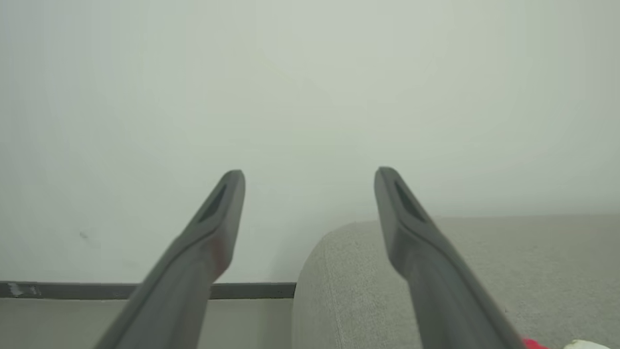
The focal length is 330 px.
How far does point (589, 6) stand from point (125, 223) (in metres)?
0.957

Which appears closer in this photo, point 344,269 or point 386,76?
point 344,269

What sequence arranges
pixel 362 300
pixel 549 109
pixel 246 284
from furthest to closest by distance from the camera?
1. pixel 246 284
2. pixel 549 109
3. pixel 362 300

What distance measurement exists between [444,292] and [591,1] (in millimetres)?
730

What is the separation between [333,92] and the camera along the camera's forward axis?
0.609m

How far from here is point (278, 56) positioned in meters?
0.580

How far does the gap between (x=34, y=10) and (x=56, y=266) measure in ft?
1.792

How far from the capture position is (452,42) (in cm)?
58.4

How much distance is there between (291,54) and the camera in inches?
22.85

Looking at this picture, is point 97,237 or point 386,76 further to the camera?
point 97,237

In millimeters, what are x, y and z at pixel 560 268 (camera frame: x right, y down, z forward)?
(294, 111, 388)

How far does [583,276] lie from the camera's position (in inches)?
14.77

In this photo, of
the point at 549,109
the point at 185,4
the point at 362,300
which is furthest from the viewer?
the point at 549,109

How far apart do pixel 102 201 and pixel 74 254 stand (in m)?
0.172

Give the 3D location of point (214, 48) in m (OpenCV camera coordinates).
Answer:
(-0.162, -0.215, 0.572)

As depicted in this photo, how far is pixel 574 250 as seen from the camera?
423 millimetres

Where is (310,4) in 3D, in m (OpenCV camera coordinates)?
(0.001, -0.274, 0.551)

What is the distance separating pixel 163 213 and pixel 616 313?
726mm

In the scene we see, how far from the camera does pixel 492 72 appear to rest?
23.93 inches

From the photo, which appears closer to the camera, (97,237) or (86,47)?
(86,47)

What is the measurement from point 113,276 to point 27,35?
530mm

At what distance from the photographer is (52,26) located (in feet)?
1.782

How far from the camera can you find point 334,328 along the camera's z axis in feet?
1.131
